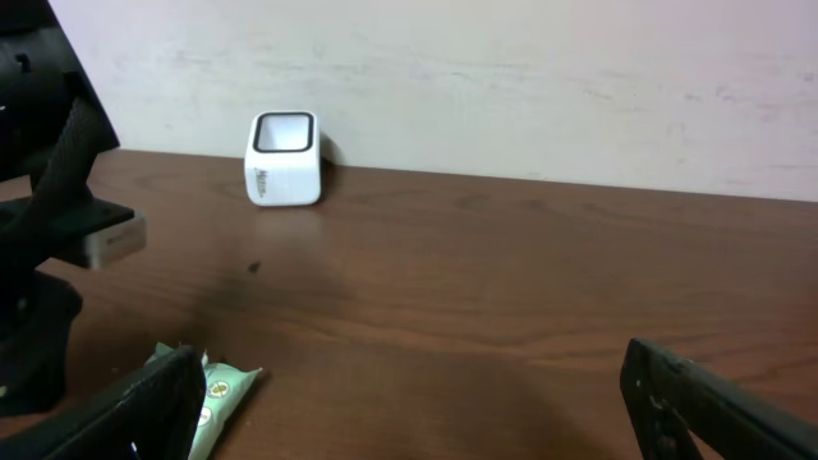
(1) Does the long green package at <228, 381> lie on the left-hand or right-hand side of the gripper?
Solution: left
(2) Tell me the distance from the viewpoint to the long green package at <228, 381>.
Solution: 25.5 cm
